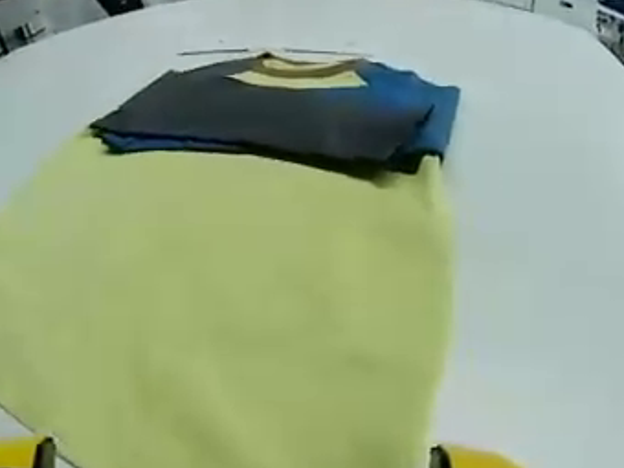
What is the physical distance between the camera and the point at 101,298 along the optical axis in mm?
189

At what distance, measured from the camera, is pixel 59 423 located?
133 mm

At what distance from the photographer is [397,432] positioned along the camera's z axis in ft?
0.436

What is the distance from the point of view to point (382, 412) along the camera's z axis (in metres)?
0.140

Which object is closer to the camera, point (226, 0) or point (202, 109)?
point (202, 109)

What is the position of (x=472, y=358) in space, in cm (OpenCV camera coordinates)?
(7.3, 5.2, 15.4)

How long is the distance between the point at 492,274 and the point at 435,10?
0.697 metres

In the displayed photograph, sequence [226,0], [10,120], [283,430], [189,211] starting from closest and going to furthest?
[283,430] → [189,211] → [10,120] → [226,0]

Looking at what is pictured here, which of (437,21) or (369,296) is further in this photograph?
(437,21)

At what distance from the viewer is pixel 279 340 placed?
16.7 cm

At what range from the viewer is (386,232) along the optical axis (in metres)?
0.213

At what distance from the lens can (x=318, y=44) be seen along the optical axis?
48.3cm

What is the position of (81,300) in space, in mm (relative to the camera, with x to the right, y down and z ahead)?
(-129, 36, 188)

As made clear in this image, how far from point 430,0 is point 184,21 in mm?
565

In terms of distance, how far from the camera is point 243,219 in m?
0.228

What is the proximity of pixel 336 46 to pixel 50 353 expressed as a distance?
0.474 metres

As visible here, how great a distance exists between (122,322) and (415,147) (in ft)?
0.687
